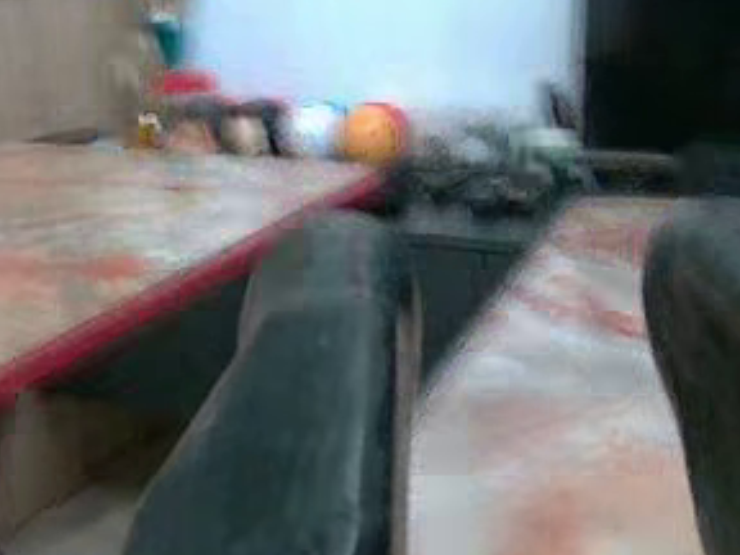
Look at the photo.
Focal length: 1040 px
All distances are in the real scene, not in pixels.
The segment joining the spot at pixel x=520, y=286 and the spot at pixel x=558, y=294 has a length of 3 cm.
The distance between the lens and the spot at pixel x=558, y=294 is 64 cm.
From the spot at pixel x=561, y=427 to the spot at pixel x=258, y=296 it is 40 cm.
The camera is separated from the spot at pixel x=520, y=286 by 66 cm.
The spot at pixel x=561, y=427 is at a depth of 46 cm.
